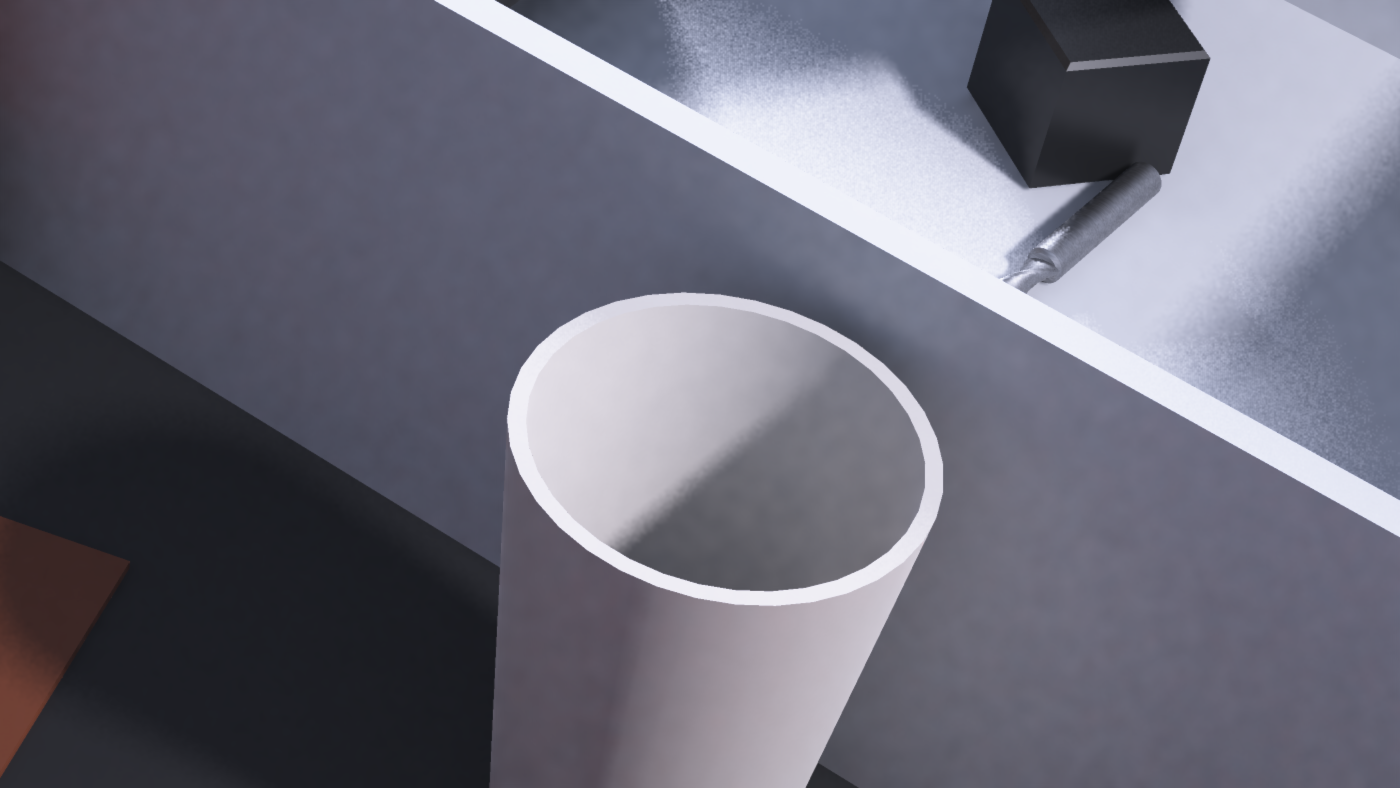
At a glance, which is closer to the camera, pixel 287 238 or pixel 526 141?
pixel 526 141

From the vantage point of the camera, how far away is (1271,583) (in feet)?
1.81

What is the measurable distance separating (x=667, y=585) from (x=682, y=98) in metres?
0.27

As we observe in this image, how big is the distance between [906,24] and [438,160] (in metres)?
0.23

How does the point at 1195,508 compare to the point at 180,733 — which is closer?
the point at 1195,508

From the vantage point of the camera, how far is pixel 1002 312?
55.6 centimetres

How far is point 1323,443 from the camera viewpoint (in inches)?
28.59

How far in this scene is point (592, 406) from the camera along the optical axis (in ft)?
1.88

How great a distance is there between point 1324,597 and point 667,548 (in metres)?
0.12

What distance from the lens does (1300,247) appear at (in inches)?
30.49

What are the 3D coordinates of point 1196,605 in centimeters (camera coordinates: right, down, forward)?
(8.3, 3.5, 56.5)

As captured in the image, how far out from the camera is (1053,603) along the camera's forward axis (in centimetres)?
58.3

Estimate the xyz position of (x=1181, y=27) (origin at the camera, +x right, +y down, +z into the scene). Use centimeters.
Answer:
(10.9, -8.3, 76.5)

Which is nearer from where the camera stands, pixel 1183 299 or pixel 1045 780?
pixel 1045 780

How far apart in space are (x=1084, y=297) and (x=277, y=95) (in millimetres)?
207

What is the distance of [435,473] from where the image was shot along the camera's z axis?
2.154ft

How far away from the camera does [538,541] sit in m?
0.53
